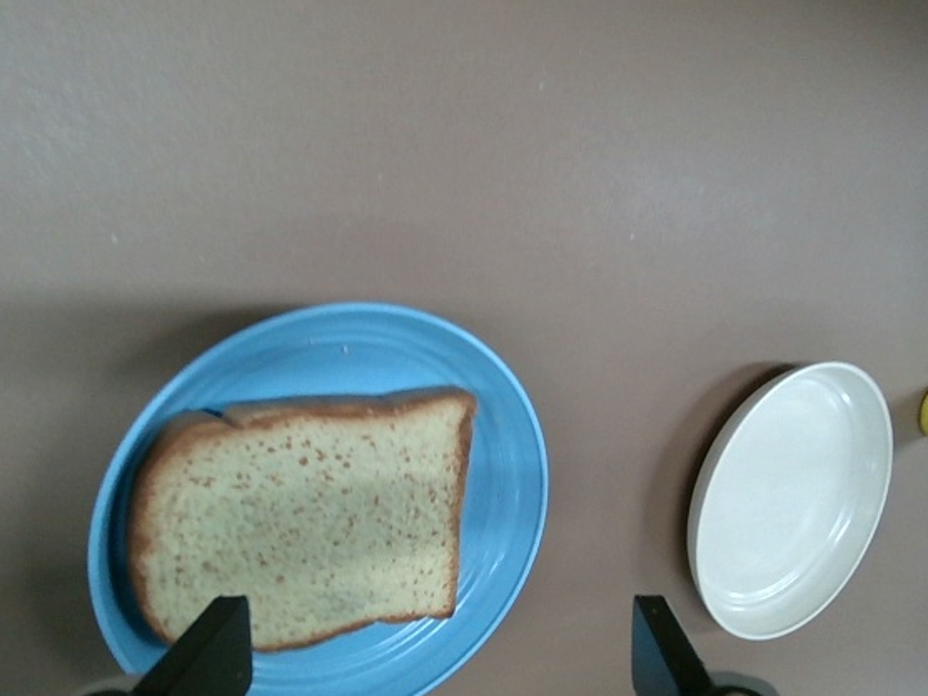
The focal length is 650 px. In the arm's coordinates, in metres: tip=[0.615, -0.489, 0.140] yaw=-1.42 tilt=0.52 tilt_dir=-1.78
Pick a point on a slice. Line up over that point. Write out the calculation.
Slice: at (314, 508)
Going straight down, the gripper lands at: (322, 452)
Offset right in the image ≈ -0.006 m
Offset up in the image ≈ -0.023 m
Image right, in the arm's axes = (cos(yaw), sin(yaw)) = (cos(-1.42), sin(-1.42)) = (0.150, -0.989)
Image up, in the arm's axes = (-sin(yaw), cos(yaw)) = (0.989, 0.150)
Move = offset right · image right + offset up · image up = -0.006 · (0.150, -0.989) + (-0.023) · (0.989, 0.150) = (-0.024, 0.002) m
Target = tip + move = (0.615, -0.489) + (-0.024, 0.002) = (0.591, -0.487) m
Length of the move = √((-0.024)² + 0.002²) = 0.024 m
Lined up already (within 0.02 m)? 0.024 ≥ 0.02, so no
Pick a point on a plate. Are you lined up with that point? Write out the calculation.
Plate: at (796, 473)
Going straight down, the gripper lands at: (322, 452)
Offset right in the image ≈ 0.338 m
Offset up in the image ≈ -0.098 m
Image right, in the arm's axes = (cos(yaw), sin(yaw)) = (cos(-1.42), sin(-1.42)) = (0.150, -0.989)
Image up, in the arm's axes = (-sin(yaw), cos(yaw)) = (0.989, 0.150)
Move = offset right · image right + offset up · image up = 0.338 · (0.150, -0.989) + (-0.098) · (0.989, 0.150) = (-0.046, -0.349) m
Target = tip + move = (0.615, -0.489) + (-0.046, -0.349) = (0.569, -0.838) m
Length of the move = √((-0.046)² + (-0.349)²) = 0.352 m
Lined up (within 0.02 m)? 0.352 ≥ 0.02, so no
